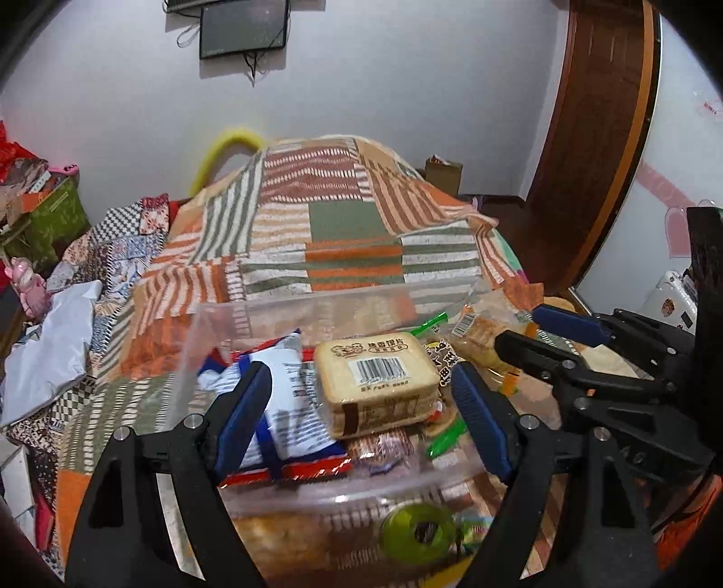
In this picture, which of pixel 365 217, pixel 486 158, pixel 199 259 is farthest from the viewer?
pixel 486 158

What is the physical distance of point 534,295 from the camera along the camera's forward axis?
328mm

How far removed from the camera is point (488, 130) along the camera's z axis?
4.950 feet

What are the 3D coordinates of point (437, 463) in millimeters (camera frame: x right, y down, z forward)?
(56, 128, 173)

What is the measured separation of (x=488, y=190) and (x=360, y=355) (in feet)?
7.05

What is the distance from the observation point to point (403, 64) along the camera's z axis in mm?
1082

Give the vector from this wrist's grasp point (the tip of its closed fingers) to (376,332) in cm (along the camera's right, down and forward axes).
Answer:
(1.5, 0.8, 16.2)

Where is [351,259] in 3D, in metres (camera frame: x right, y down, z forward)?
(-0.013, -0.039, 0.333)

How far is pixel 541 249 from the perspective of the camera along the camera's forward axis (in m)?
1.60

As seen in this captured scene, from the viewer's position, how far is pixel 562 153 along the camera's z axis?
1.44 meters

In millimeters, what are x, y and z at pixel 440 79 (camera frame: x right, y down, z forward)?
(443, -1200, 1188)

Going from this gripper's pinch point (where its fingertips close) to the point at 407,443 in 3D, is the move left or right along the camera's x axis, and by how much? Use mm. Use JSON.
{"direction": "right", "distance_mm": 32}

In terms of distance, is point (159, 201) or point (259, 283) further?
point (159, 201)

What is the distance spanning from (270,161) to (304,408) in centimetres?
50.0

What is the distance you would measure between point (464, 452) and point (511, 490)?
16.3cm

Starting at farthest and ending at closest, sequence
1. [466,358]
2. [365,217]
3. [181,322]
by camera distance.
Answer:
1. [365,217]
2. [181,322]
3. [466,358]

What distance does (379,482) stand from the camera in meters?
0.16

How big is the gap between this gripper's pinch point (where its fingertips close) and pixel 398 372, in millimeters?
47

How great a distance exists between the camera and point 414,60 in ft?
3.53

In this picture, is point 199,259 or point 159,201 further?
point 159,201

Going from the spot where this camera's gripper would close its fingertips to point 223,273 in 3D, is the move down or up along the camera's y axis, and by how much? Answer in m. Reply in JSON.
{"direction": "up", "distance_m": 0.056}

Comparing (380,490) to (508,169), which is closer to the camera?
(380,490)

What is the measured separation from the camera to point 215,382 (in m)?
0.15

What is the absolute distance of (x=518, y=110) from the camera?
56.06 inches

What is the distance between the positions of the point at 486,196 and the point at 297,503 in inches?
88.35

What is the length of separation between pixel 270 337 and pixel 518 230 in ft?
6.43

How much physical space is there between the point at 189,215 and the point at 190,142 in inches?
32.14
